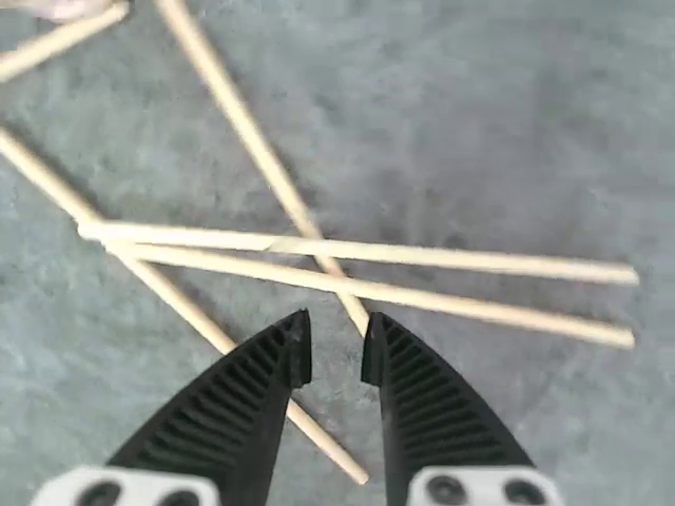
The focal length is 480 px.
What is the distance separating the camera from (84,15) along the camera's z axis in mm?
145

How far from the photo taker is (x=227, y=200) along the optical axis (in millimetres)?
165

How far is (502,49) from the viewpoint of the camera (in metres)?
0.16

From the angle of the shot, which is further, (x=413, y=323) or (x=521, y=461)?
(x=413, y=323)

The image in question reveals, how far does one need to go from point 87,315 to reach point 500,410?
0.16 metres

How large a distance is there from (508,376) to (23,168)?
19.0cm

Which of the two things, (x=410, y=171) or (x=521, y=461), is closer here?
(x=521, y=461)

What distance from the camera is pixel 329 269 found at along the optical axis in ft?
0.57

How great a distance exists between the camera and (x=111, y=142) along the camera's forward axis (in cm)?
15.7

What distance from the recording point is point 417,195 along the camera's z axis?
0.557ft

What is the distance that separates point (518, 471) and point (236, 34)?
0.14 m

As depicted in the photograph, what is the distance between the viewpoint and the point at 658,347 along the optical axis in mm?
195

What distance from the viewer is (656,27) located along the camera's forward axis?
0.530 ft

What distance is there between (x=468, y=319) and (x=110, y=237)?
5.23 inches

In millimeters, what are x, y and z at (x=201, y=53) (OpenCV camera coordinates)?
(-42, -62, 152)

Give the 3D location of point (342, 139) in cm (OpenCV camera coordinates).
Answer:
(0.3, -3.7, 16.3)

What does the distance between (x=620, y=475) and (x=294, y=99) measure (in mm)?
212

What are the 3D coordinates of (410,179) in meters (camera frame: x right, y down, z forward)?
(0.027, -0.024, 0.168)

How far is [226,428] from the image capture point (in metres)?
0.09

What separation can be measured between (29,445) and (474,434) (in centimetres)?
17.9
